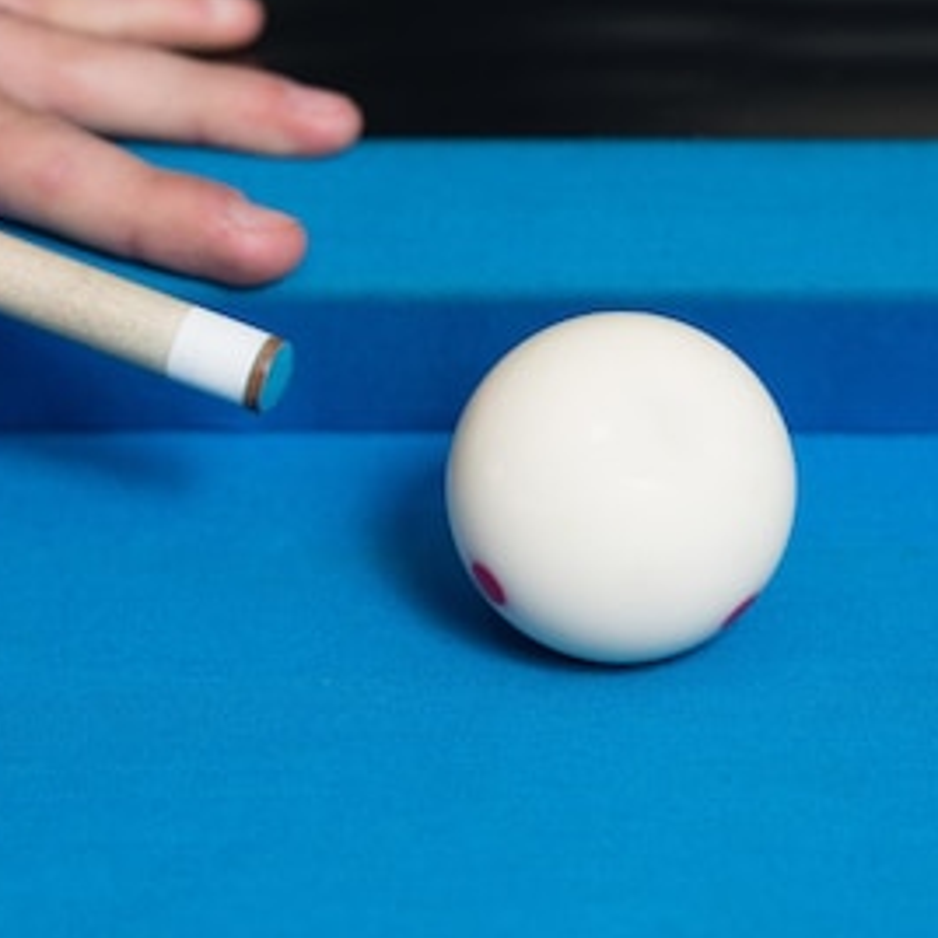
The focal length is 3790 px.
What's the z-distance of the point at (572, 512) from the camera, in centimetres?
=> Maybe 61.4 centimetres.
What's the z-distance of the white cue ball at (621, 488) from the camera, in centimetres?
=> Maybe 61.3 centimetres.
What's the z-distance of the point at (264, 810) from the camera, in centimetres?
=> Maybe 60.1 centimetres.
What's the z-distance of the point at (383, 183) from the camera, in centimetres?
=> Maybe 74.6 centimetres.
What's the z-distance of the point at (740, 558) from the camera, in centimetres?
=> Maybe 61.9 centimetres.
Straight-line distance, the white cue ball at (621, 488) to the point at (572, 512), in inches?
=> Just about 0.4 inches.
